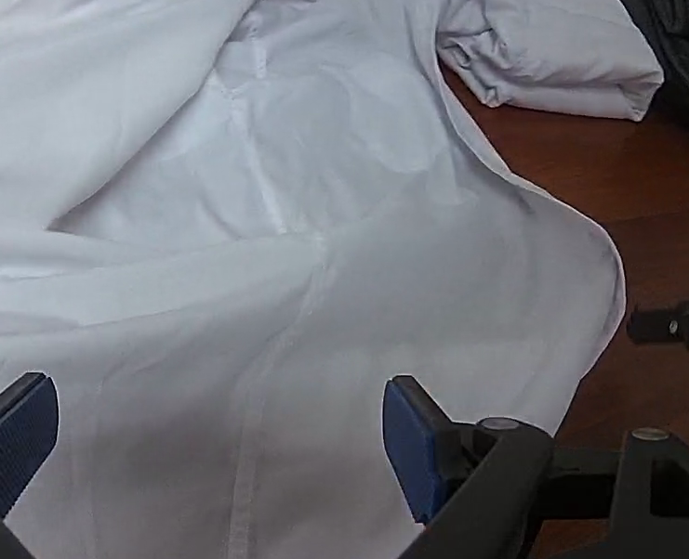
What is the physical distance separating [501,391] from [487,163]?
0.580 feet

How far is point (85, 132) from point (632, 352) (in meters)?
0.354

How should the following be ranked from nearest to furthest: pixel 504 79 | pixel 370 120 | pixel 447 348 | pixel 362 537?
pixel 362 537 < pixel 447 348 < pixel 370 120 < pixel 504 79

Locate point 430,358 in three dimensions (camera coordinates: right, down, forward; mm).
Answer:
(43, 39, 344)

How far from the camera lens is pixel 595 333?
406 millimetres

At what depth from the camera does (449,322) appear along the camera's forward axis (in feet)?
1.188

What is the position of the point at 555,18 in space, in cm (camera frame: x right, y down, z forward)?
(18.4, -21.2, 53.9)

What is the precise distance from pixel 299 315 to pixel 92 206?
110 millimetres

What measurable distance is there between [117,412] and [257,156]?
0.163 metres

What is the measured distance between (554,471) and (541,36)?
495 mm

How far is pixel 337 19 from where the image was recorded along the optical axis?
510 millimetres

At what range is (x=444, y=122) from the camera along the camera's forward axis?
491mm

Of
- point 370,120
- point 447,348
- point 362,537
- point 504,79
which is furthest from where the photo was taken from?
point 504,79

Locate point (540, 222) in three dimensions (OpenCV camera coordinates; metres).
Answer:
(0.129, -0.035, 0.445)

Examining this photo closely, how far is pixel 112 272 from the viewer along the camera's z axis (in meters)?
0.298

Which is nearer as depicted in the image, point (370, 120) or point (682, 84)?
point (370, 120)

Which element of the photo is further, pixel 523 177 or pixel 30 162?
pixel 523 177

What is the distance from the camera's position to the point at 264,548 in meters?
0.262

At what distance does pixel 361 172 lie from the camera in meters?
0.404

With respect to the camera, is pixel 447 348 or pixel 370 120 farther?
pixel 370 120

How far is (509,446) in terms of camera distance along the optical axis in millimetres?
102

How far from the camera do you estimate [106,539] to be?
0.241m

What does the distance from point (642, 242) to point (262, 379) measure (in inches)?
13.68
